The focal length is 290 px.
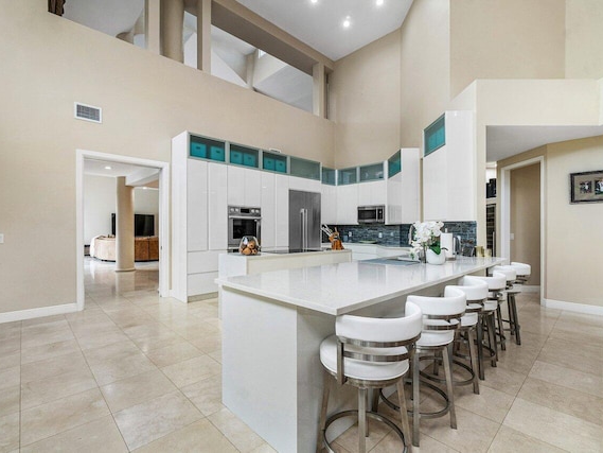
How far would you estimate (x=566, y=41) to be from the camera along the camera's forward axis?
15.2ft

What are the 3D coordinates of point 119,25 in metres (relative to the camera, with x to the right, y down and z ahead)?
(-4.14, -4.54, 6.57)

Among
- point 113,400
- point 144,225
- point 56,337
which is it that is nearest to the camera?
point 113,400

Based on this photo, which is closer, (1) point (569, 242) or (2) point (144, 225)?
(1) point (569, 242)

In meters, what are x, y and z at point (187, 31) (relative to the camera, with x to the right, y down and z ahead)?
(-2.85, -4.84, 7.24)

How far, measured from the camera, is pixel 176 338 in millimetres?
3228

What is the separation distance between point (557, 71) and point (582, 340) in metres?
3.92

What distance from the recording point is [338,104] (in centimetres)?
812

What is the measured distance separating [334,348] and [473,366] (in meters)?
1.28

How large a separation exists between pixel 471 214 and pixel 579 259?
2.31 metres

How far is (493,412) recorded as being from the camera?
207 cm

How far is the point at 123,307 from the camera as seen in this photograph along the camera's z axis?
14.5 feet

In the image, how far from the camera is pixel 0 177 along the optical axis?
3.60 m

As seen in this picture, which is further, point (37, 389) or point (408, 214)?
point (408, 214)

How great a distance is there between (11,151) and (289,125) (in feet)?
16.5

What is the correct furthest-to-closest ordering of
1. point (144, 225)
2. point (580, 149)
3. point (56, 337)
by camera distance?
1. point (144, 225)
2. point (580, 149)
3. point (56, 337)

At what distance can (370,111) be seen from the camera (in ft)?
23.9

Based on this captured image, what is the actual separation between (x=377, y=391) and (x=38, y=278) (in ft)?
14.6

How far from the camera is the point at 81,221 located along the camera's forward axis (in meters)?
4.19

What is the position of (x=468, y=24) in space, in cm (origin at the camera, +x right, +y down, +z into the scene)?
(254, -307, 456)

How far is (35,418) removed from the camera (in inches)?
72.9

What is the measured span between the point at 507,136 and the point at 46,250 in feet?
22.1

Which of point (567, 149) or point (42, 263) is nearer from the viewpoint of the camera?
point (42, 263)
